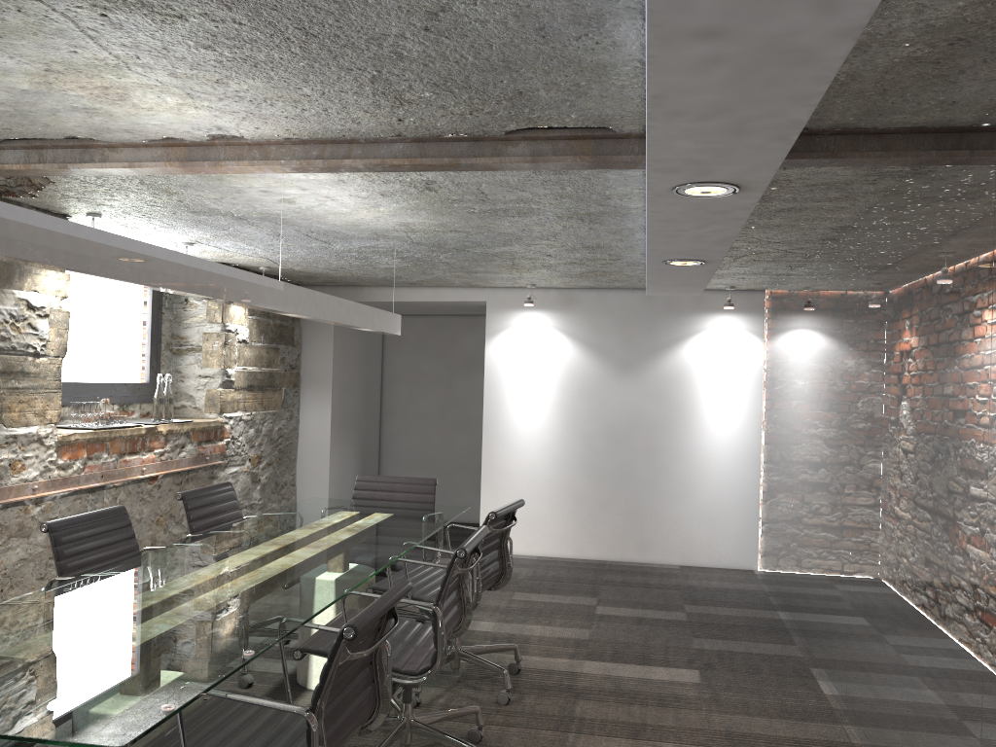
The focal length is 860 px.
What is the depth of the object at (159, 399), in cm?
529.7
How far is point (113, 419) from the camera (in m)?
4.87
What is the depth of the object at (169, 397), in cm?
538.8
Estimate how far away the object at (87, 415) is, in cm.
468.9
